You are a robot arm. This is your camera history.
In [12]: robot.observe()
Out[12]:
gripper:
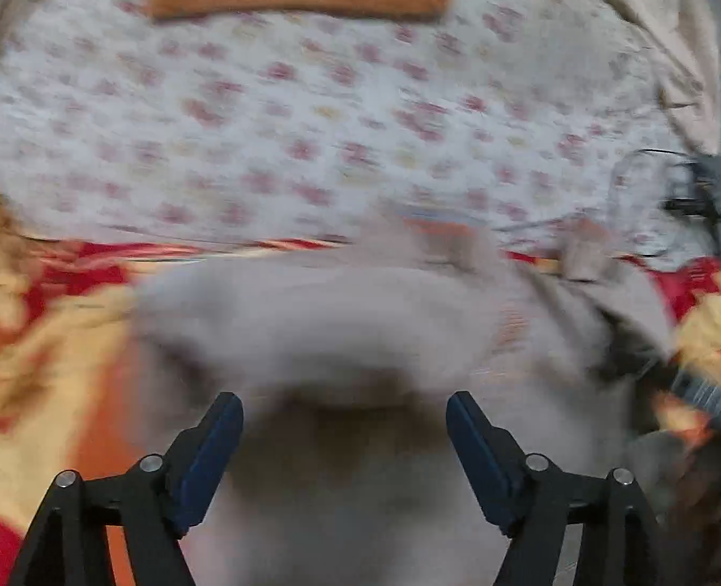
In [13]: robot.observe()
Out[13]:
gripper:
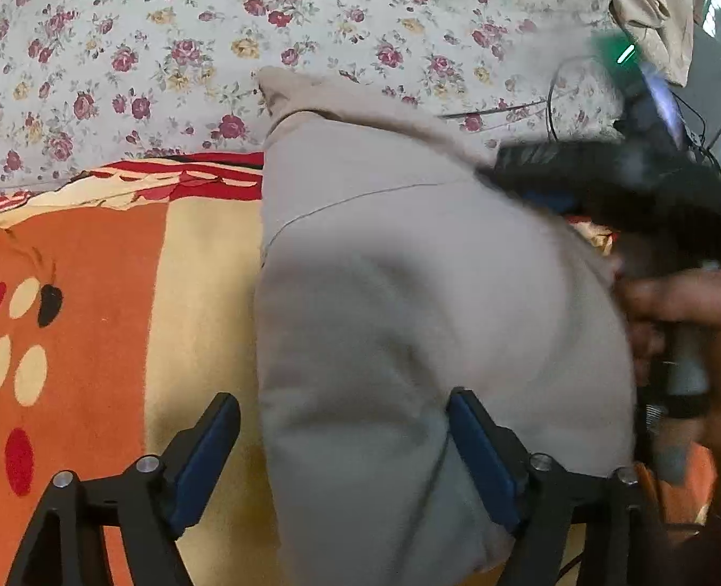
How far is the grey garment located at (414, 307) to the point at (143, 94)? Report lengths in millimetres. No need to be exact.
Around 299mm.
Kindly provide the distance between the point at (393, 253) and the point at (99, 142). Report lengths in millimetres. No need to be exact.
Around 302mm.
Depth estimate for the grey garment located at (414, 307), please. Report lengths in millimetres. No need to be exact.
Around 118mm.
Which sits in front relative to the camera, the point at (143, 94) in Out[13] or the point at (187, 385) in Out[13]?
The point at (187, 385) in Out[13].
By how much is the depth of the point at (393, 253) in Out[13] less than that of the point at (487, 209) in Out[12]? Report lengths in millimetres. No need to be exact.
264mm.
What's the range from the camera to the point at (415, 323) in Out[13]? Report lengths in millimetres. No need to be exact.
Around 115mm.
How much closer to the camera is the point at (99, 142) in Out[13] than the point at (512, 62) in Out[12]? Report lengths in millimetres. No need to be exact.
137mm.
